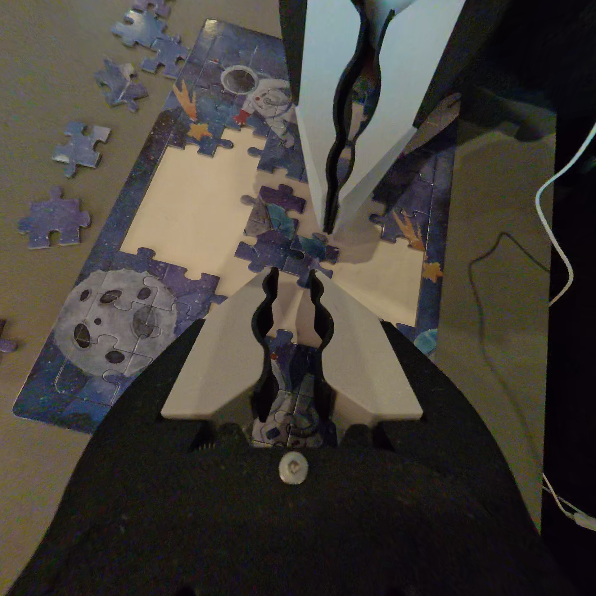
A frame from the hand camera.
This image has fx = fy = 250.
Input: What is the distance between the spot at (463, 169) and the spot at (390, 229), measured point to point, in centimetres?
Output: 8.3
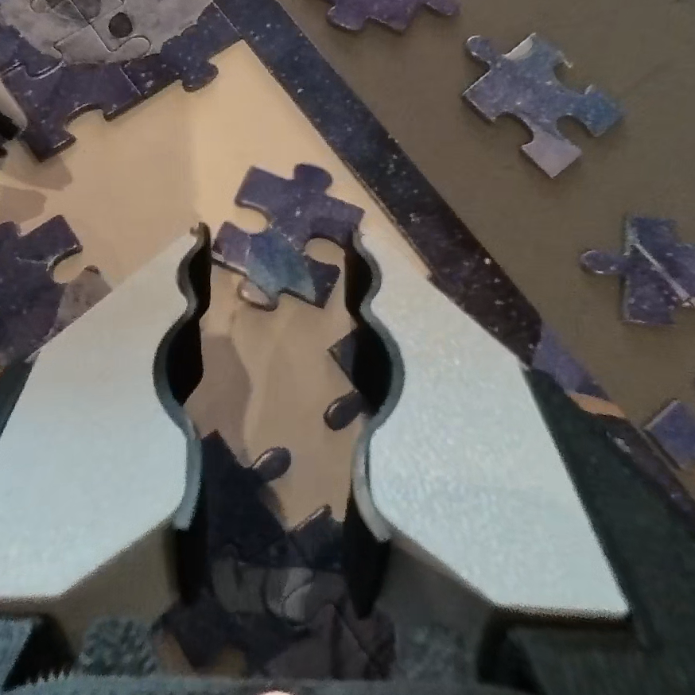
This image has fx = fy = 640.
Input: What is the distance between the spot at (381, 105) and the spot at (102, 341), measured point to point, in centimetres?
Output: 10.4
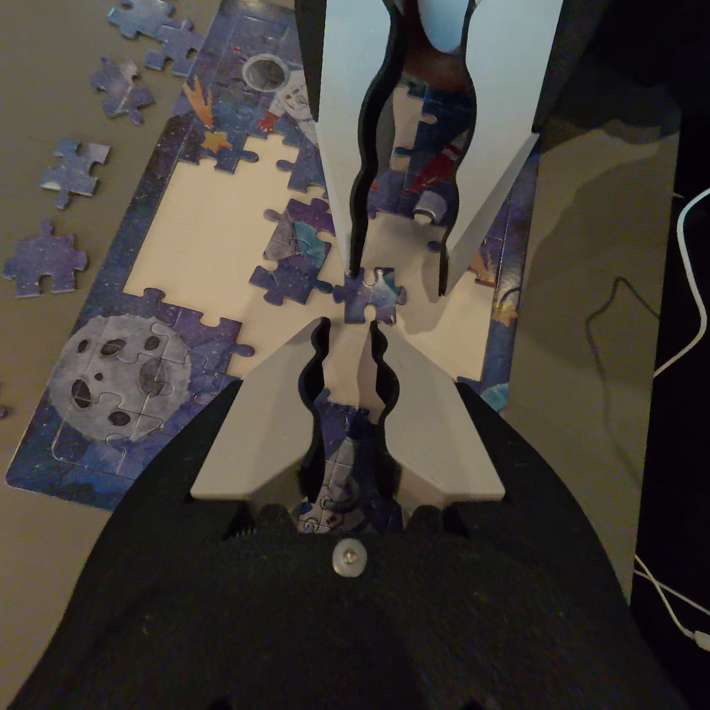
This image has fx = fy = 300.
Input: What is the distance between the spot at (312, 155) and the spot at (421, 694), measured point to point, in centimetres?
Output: 21.0
